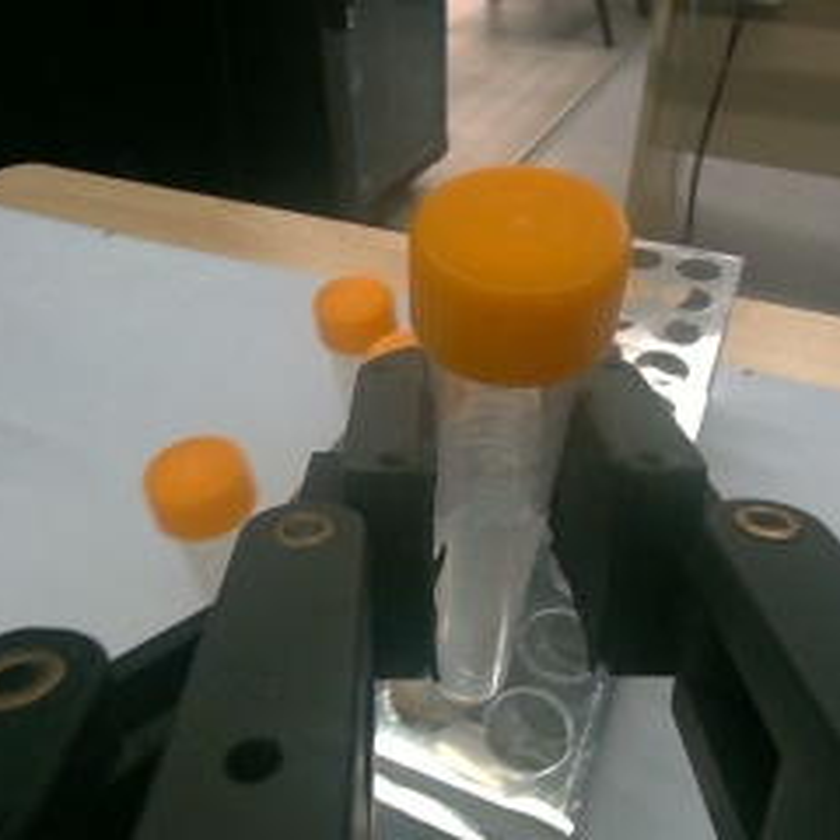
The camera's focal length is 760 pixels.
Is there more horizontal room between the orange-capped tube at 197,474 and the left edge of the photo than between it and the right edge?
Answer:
no
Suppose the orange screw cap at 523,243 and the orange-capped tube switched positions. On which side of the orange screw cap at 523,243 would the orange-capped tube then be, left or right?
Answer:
right
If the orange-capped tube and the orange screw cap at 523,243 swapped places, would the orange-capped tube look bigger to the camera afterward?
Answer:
yes
